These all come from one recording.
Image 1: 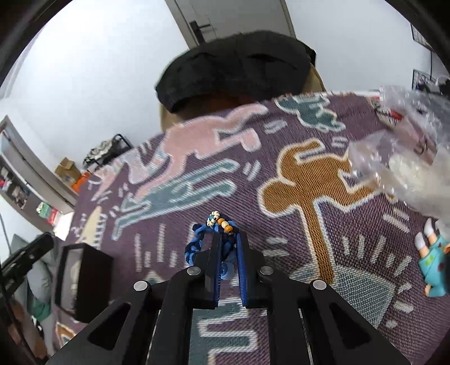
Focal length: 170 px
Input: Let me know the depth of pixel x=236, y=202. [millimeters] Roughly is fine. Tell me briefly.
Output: Pixel x=236, y=202 has a depth from the camera of 206mm.
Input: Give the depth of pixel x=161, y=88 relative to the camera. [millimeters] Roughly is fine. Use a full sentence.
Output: From where the picture was taken, pixel x=161, y=88 is about 427mm away.
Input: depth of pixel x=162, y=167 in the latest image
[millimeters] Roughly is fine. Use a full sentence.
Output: The camera is separated from pixel x=162, y=167 in the latest image by 306mm.
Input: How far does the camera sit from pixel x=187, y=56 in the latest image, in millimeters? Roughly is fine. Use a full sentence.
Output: Pixel x=187, y=56 in the latest image has a depth from the camera of 403mm.
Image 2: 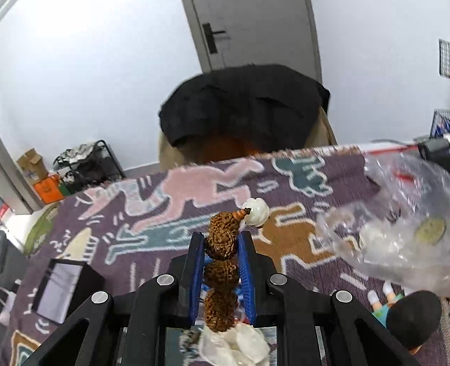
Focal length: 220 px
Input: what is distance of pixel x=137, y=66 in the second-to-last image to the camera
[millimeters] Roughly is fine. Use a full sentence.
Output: Along the camera's viewing axis, pixel x=137, y=66 in the second-to-last image is 1039mm out.
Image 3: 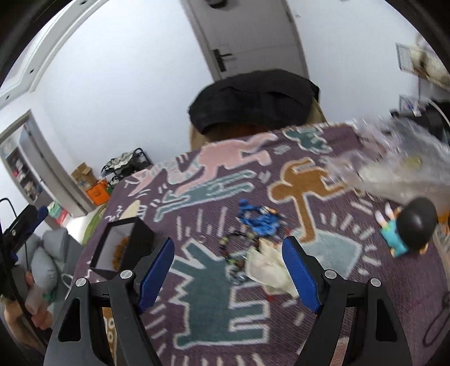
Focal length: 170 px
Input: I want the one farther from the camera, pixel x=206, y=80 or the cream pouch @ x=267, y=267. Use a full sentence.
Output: Depth comparison of pixel x=206, y=80 and the cream pouch @ x=267, y=267: the farther is pixel x=206, y=80.
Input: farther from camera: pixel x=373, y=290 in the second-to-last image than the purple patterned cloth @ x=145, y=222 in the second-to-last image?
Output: no
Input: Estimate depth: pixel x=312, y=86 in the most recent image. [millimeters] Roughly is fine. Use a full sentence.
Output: Pixel x=312, y=86 in the most recent image is at a depth of 509mm.
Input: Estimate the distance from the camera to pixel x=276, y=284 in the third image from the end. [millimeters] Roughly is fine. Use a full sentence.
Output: Relative to the camera, pixel x=276, y=284 in the third image from the end sits at a depth of 66mm.
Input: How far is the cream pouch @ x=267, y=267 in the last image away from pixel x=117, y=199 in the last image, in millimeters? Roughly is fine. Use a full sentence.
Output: A straight line from the cream pouch @ x=267, y=267 in the last image to pixel x=117, y=199 in the last image would be 509mm long.
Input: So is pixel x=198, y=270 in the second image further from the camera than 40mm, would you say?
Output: yes
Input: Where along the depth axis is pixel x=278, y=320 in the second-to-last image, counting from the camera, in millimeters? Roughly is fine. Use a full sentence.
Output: The estimated depth of pixel x=278, y=320 in the second-to-last image from the camera is 65mm.
